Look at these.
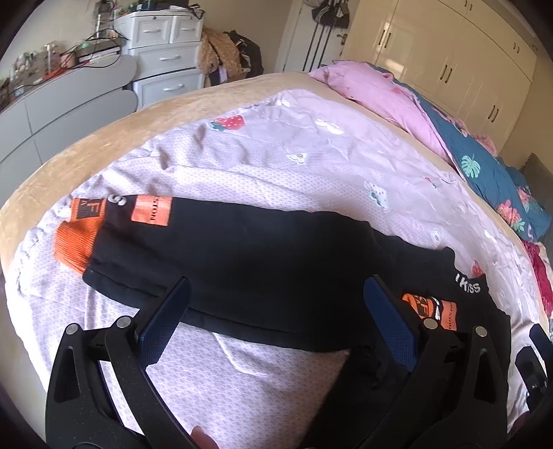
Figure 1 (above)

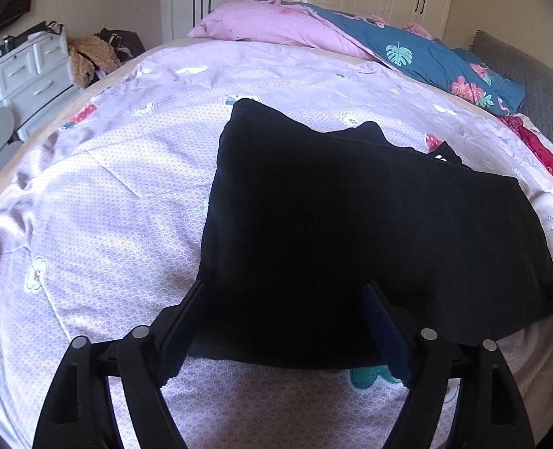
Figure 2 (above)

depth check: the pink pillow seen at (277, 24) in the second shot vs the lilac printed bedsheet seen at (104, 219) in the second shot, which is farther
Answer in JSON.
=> {"answer": "pink pillow"}
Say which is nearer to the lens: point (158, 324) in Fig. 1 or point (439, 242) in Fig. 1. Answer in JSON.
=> {"answer": "point (158, 324) in Fig. 1"}
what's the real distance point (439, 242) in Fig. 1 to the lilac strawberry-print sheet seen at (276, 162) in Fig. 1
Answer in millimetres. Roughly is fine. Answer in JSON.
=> {"answer_mm": 324}
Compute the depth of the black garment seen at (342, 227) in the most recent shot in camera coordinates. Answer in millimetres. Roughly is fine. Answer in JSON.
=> {"answer_mm": 144}
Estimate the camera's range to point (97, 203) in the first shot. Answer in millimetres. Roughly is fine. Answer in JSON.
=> {"answer_mm": 167}
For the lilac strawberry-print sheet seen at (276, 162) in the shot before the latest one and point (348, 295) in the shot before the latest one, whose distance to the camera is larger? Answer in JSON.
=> {"answer": "lilac strawberry-print sheet seen at (276, 162) in the shot before the latest one"}
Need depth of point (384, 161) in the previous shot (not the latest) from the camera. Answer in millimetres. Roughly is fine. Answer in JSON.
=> {"answer_mm": 423}
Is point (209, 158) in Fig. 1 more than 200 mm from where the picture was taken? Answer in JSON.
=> {"answer": true}
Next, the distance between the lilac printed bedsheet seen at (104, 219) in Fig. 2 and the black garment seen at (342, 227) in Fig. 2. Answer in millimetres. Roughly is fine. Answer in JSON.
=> {"answer_mm": 182}
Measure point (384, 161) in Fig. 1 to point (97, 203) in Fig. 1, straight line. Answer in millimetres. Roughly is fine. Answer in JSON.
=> {"answer_mm": 518}
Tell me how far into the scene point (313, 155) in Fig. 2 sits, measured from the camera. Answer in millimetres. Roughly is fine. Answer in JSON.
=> {"answer_mm": 174}
